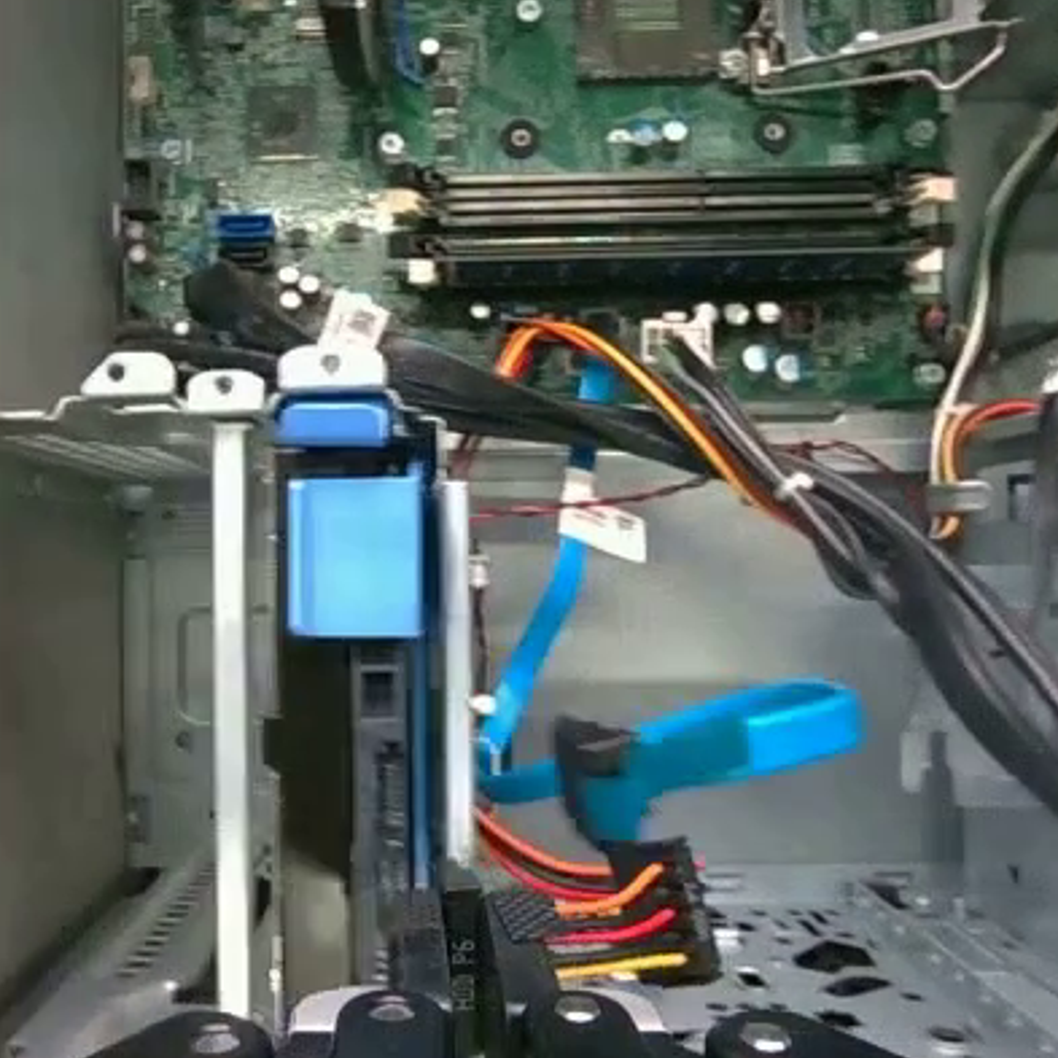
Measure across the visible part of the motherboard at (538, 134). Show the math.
Real size: about 24.5 cm
Edge pixels: (123, 126), (944, 142)
Size in pixels = sqrt((944 - 123)^2 + (142 - 126)^2) = 821 px
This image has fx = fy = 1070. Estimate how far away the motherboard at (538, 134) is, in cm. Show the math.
Distance = focal length * real size / size in pixels = 1070 * 24.5 / 821 = 31.9 cm
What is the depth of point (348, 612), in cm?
17.6
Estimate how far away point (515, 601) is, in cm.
32.9
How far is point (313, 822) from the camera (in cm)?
18.0
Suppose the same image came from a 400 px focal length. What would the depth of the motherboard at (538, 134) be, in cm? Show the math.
Distance = focal length * real size / size in pixels = 400 * 24.5 / 821 = 11.9 cm
